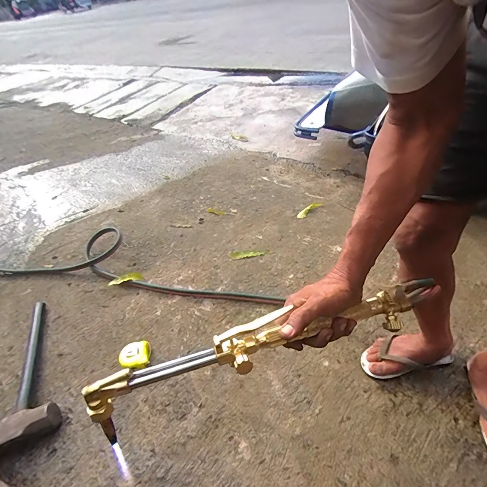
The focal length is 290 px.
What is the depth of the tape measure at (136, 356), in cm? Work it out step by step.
Opposite edges: (118, 355), (150, 355)
Actual size ≈ 8.9 cm
Size in pixels = 150 − 118 = 32 px
Depth = focal length × actual size / size in pixels = 290 × 8.9 / 32 = 80.7 cm
